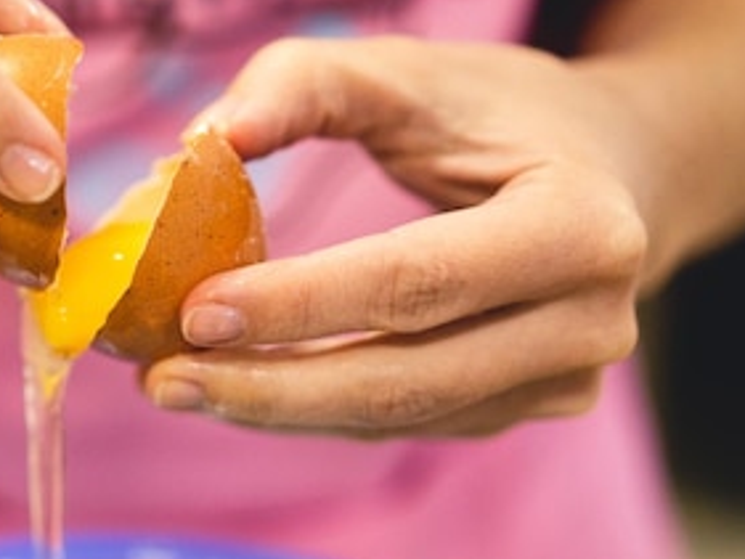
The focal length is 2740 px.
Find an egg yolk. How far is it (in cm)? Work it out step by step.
Pixel: (99, 266)
Opposite edges: (46, 345), (178, 154)
Apparent size = √((178 - 46)² + (345 - 154)²) = 232 px
True size ≈ 4.3 cm
Depth = focal length · true size / apparent size = 2740 · 4.3 / 232 = 50.8 cm
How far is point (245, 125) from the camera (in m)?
0.51
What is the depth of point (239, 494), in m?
0.67
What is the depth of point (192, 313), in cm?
49.0
